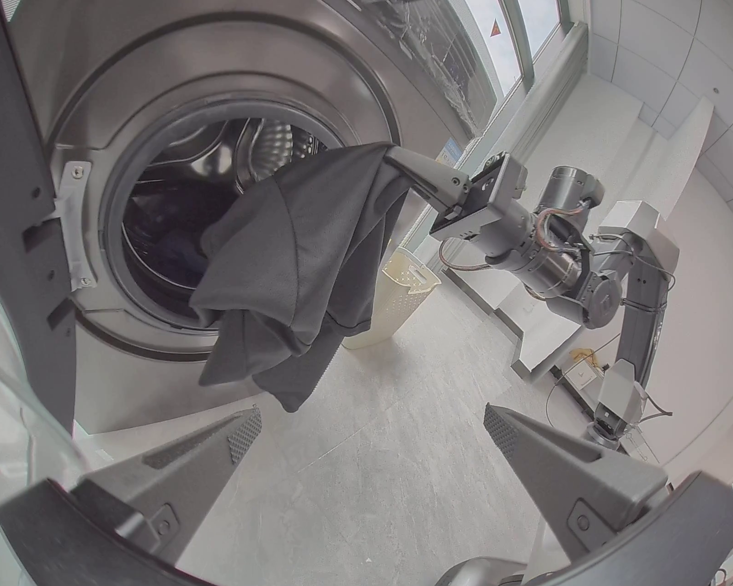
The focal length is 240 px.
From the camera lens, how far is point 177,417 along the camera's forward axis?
0.40 meters

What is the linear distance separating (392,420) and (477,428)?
1.594 ft

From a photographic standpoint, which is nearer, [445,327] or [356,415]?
[356,415]

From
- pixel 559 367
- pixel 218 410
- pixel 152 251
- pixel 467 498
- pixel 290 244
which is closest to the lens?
pixel 290 244

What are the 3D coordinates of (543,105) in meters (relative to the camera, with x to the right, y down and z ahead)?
(1.293, -1.370, 1.205)

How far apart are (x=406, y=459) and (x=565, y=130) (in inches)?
99.14

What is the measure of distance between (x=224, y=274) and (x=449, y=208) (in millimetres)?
175

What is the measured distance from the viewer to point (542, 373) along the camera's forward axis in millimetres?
1461

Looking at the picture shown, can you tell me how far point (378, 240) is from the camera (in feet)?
0.61

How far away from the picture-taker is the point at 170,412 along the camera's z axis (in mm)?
376

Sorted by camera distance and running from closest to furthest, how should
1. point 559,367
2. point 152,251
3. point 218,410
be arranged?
point 152,251 < point 218,410 < point 559,367

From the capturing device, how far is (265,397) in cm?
59.4

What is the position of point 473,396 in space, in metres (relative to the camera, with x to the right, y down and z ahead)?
(0.556, 0.542, 1.129)

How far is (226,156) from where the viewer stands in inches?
15.36

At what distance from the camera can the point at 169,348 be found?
0.28m

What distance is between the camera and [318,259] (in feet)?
0.52

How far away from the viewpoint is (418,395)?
937mm

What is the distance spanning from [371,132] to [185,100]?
0.656ft

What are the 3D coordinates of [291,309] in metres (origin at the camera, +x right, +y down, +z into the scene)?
(-0.049, 0.011, 0.152)

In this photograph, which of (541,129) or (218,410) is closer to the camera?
(218,410)

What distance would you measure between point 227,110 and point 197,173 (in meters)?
0.33

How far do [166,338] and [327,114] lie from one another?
34.8 centimetres
